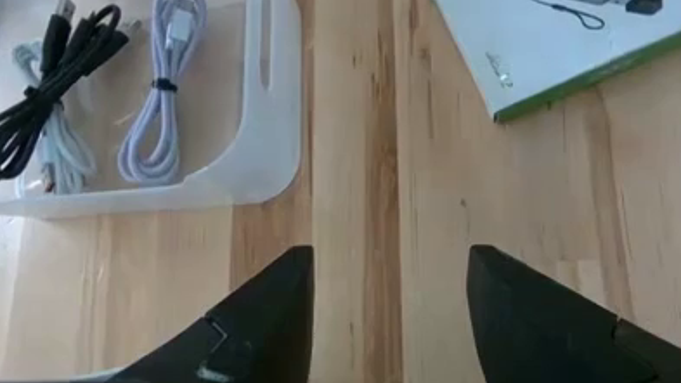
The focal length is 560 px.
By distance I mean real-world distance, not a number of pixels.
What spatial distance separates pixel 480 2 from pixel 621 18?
0.208ft

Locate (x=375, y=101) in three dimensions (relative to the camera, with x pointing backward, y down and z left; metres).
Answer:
(-0.290, -0.047, -0.018)

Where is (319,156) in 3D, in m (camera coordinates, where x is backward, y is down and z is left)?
(-0.292, -0.018, 0.011)

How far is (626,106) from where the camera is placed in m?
0.255

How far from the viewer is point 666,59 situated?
255 millimetres

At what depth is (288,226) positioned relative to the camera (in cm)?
28.7

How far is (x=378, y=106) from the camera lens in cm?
28.9

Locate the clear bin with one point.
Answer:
[77,52]

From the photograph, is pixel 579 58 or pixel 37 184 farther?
pixel 37 184

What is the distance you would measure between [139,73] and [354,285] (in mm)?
185

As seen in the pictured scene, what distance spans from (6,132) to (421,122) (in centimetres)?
22.2

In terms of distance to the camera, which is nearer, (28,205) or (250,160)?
(250,160)

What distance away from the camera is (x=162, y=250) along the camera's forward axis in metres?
0.304

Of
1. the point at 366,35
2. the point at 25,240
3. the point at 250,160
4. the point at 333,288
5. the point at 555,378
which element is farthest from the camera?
the point at 25,240

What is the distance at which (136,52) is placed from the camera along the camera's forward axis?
34.2 centimetres

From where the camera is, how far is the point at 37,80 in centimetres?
34.1

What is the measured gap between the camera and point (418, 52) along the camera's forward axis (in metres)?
0.290

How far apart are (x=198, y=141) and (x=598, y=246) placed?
0.212 m
